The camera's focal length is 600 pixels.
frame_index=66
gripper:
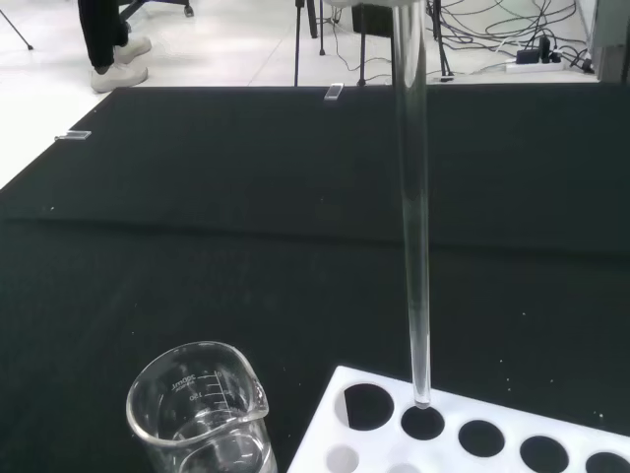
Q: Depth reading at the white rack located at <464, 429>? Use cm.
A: I'd say 30 centimeters.
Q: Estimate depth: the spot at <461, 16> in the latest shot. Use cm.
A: 302 centimeters from the camera.
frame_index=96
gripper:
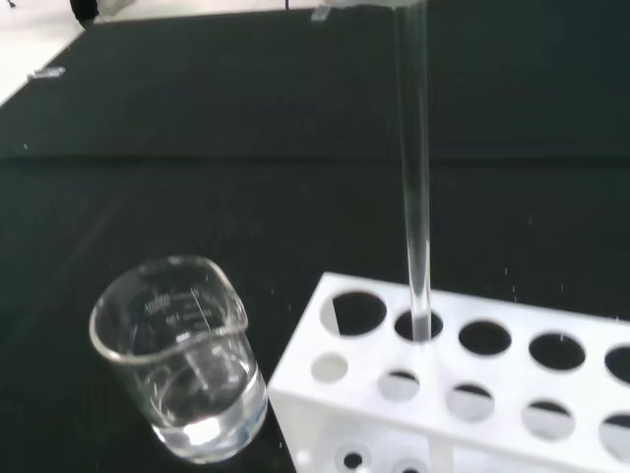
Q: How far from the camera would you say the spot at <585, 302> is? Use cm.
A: That's 37 centimeters.
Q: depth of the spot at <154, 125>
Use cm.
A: Roughly 62 centimeters.
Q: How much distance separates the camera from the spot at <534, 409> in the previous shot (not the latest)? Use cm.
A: Close to 40 centimeters.
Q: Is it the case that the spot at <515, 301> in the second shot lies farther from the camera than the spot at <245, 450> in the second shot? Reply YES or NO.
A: YES
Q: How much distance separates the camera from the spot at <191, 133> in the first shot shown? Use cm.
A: Roughly 78 centimeters from the viewpoint.
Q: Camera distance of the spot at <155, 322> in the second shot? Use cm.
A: Roughly 33 centimeters.
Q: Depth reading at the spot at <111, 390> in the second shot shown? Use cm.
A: The depth is 38 centimeters.
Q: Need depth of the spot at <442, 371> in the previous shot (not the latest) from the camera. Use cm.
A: The depth is 44 centimeters.
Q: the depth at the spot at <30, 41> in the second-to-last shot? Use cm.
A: The spot at <30, 41> in the second-to-last shot sits about 340 centimeters away.
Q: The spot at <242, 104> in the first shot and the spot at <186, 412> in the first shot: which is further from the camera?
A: I'd go with the spot at <242, 104> in the first shot.
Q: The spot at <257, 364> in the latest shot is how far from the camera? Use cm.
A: 38 centimeters or so.
